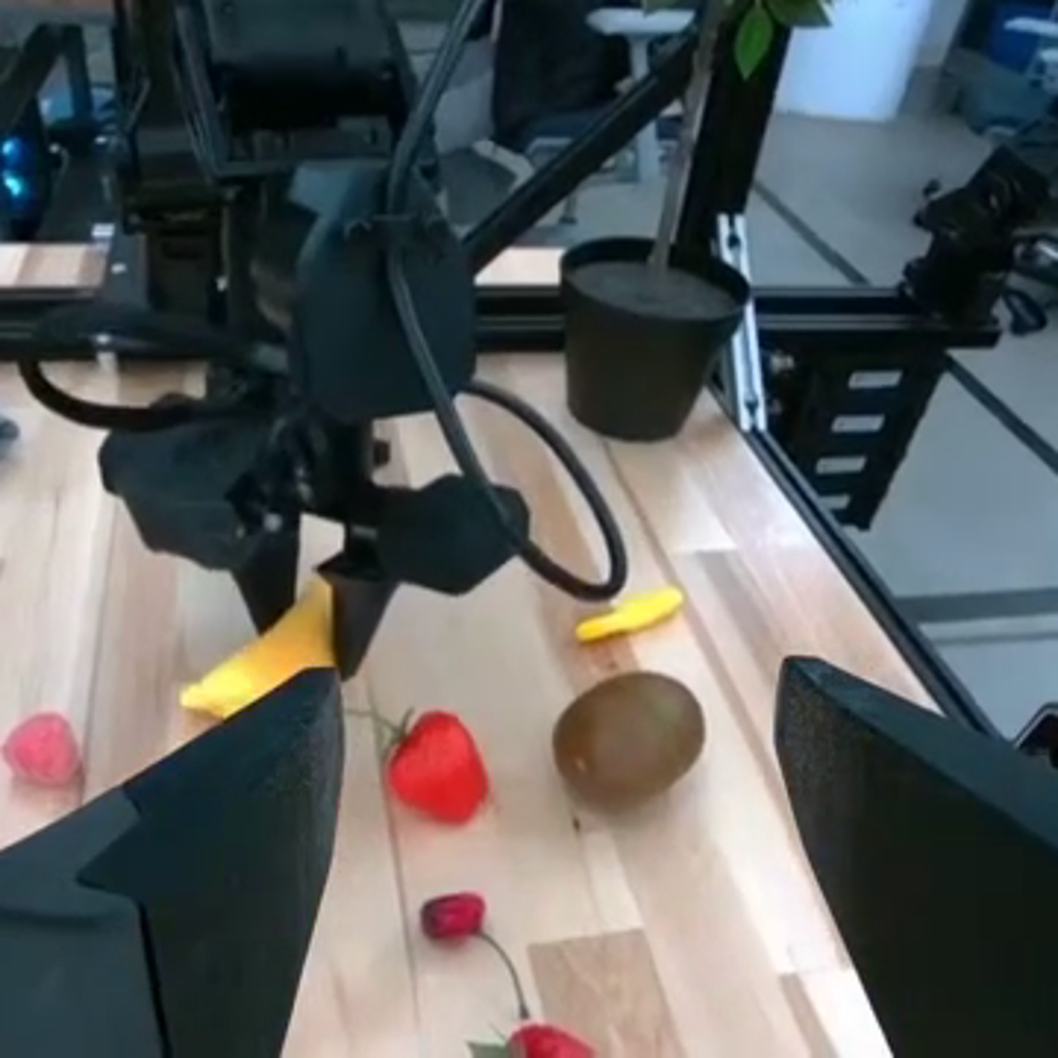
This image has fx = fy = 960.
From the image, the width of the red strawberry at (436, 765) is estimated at 42 mm.
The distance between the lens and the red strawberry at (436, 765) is 380 mm.
